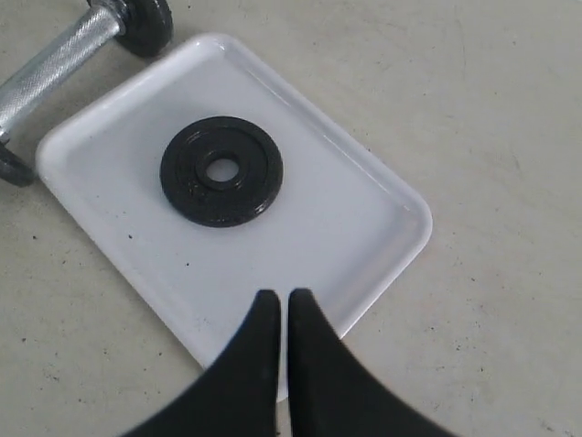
(1) Give me the depth of the surface at (509, 92).
(A) 74 centimeters (B) 41 centimeters
Solution: B
(2) Now find how far the surface at (509, 92) is from the surface at (437, 85).
(A) 14 centimeters (B) 31 centimeters (C) 6 centimeters
Solution: C
(3) Would you say the surface at (348, 297) lies more than 20 centimeters from where the camera is?
(A) No (B) Yes
Solution: B
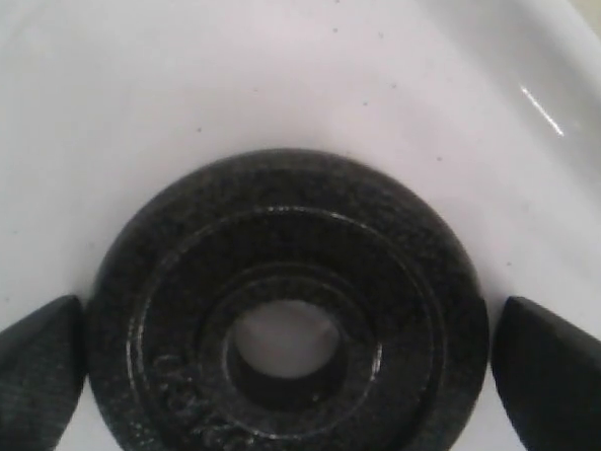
(4) Give me the depth of the surface at (270, 208).
(A) 6 centimeters (B) 10 centimeters
Solution: B
(5) Now find how far the surface at (359, 28) is from the surface at (10, 359).
(A) 1 centimeter (B) 5 centimeters (C) 3 centimeters (D) 9 centimeters
Solution: D
(6) Would you say the surface at (359, 28) lies more than 18 centimeters from where the camera is?
(A) No (B) Yes
Solution: A
